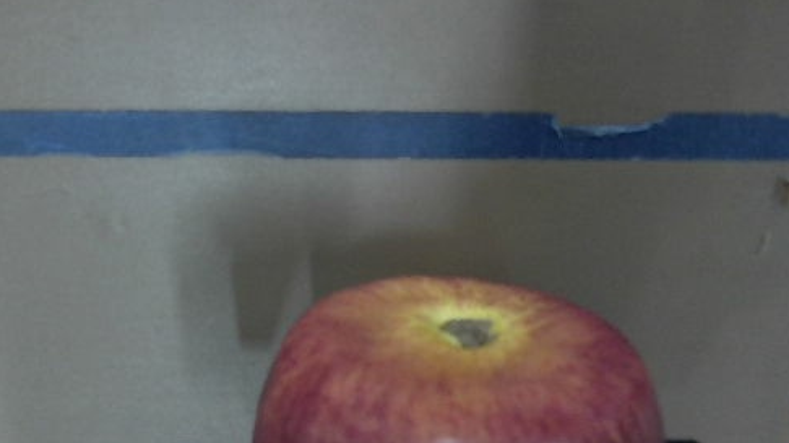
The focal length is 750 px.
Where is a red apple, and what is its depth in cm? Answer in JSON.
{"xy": [453, 425], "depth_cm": 11.0}
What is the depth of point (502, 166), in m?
0.158
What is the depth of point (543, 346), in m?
0.126
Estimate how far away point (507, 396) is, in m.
0.114
